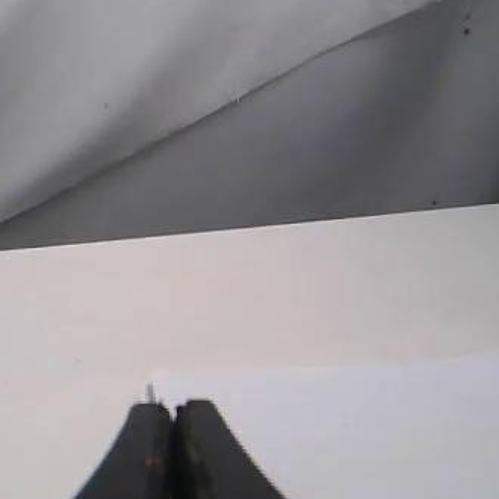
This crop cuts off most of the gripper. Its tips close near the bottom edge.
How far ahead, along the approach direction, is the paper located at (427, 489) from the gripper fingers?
246 millimetres more.
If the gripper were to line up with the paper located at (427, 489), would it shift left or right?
Right, no doubt.
